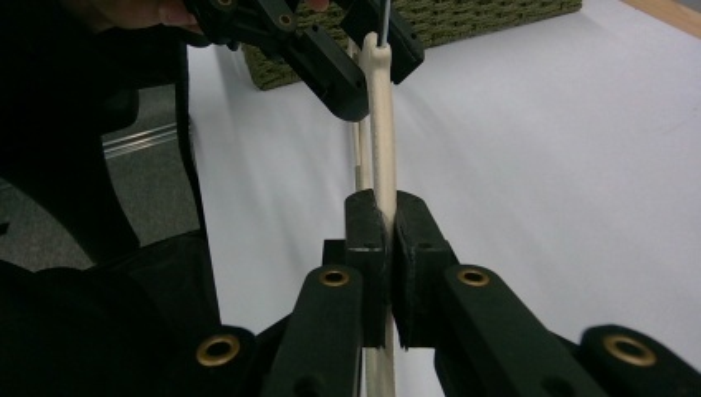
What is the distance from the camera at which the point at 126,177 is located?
122.1cm

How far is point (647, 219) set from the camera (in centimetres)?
23.4

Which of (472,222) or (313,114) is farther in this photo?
(313,114)

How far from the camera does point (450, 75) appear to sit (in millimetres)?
345

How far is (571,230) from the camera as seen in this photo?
0.762 feet

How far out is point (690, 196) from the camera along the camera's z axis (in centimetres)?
24.3

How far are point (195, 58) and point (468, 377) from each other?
0.421m

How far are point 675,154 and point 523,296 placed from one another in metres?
0.179

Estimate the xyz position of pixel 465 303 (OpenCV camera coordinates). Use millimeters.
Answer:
(21, 19, 64)

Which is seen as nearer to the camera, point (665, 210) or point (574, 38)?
point (665, 210)

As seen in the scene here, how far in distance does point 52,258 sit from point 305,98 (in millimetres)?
1132

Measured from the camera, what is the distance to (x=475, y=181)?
0.859 ft

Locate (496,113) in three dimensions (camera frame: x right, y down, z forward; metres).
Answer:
(0.126, -0.073, 0.306)

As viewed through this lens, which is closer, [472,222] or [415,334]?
[415,334]

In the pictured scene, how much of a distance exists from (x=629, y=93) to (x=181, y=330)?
0.459 metres

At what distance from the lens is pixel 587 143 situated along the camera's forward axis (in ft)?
0.918

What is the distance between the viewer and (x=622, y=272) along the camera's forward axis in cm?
21.2

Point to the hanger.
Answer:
[381, 124]
